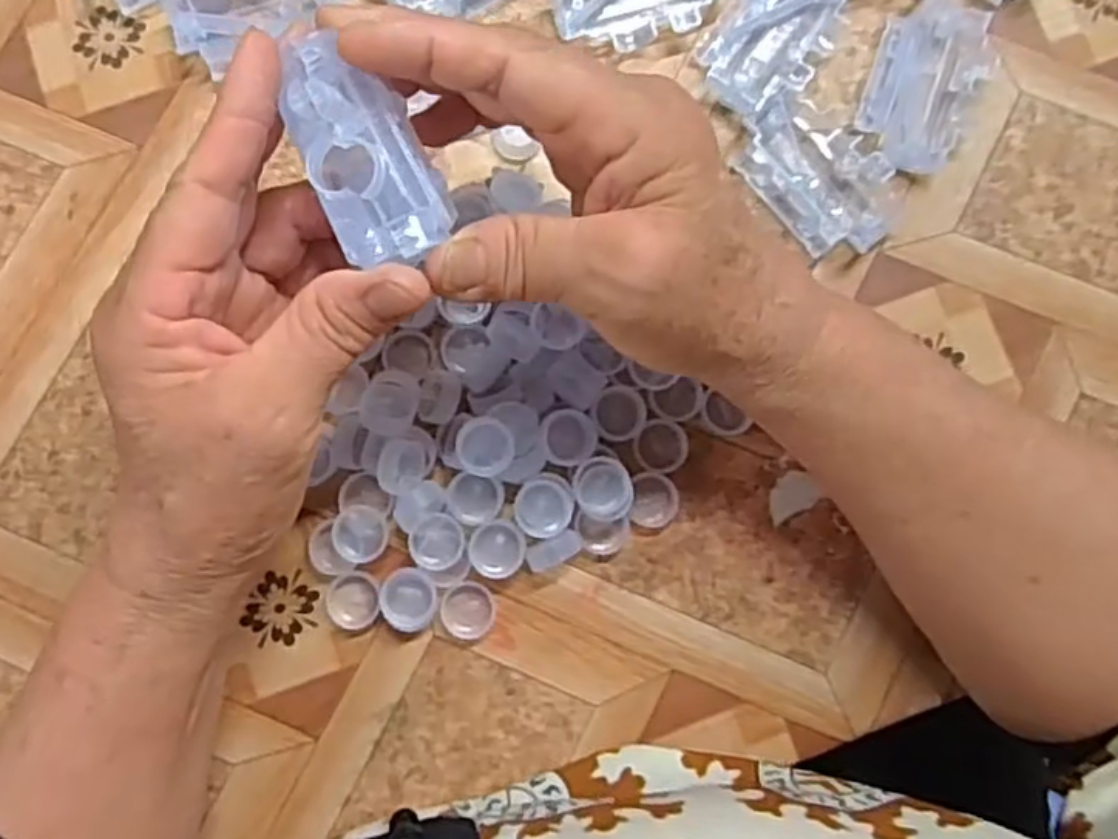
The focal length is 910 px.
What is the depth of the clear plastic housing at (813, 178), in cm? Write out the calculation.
Opposite edges: (763, 111), (879, 244)
True size ≈ 6.9 cm
Size in pixels = √((879 - 763)² + (244 - 111)²) = 176 px
Depth = focal length × true size / size in pixels = 910 × 6.9 / 176 = 35.7 cm
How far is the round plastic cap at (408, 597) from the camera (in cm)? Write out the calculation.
Opposite edges: (408, 566), (408, 636)
True size ≈ 2.5 cm
Size in pixels = 636 - 566 = 70 px
Depth = focal length × true size / size in pixels = 910 × 2.5 / 70 = 32.5 cm
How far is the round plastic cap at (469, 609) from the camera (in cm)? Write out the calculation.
Opposite edges: (466, 582), (466, 644)
True size ≈ 2.3 cm
Size in pixels = 644 - 582 = 62 px
Depth = focal length × true size / size in pixels = 910 × 2.3 / 62 = 33.8 cm
